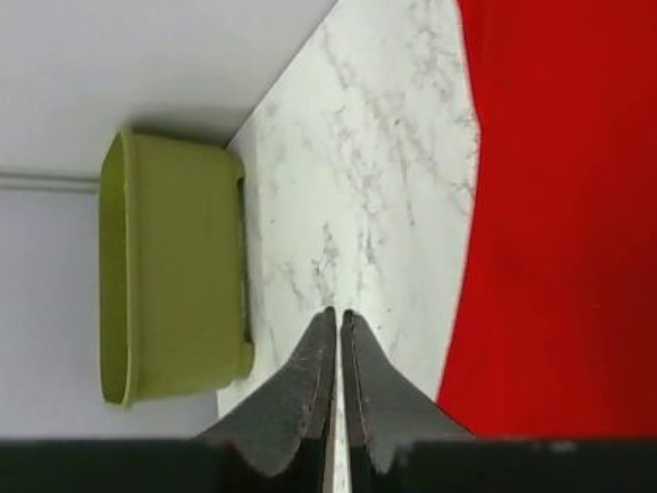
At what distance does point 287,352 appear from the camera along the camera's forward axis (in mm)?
744

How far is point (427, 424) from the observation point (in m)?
0.082

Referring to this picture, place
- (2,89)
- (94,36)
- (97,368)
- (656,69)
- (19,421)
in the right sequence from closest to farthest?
1. (656,69)
2. (94,36)
3. (2,89)
4. (19,421)
5. (97,368)

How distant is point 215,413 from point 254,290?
30.2 centimetres

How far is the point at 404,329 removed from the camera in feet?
1.716

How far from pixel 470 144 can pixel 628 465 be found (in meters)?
0.436

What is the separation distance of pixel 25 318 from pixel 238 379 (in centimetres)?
34.8

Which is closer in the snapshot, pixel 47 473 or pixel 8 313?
pixel 47 473

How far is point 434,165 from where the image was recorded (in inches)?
19.31

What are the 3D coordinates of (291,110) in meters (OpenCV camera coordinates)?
(-0.044, -0.165, 0.741)

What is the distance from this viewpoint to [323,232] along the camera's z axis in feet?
2.176

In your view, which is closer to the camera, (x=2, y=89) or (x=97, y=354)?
(x=2, y=89)

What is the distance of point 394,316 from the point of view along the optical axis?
536mm

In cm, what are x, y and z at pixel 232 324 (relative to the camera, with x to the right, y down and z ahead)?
(-12.9, 10.5, 83.0)

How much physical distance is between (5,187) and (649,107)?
3.332 feet

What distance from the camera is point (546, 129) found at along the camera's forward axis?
187 millimetres

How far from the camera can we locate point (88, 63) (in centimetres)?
71.1

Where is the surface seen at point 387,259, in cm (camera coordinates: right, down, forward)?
(5.3, 1.1, 55.0)

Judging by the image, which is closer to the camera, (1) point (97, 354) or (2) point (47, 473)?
(2) point (47, 473)

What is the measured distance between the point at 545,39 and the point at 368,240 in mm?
395

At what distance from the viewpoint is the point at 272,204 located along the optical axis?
78.7 centimetres

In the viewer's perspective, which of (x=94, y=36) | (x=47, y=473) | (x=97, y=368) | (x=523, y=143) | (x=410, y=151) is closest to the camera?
(x=47, y=473)

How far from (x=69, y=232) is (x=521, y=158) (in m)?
0.949
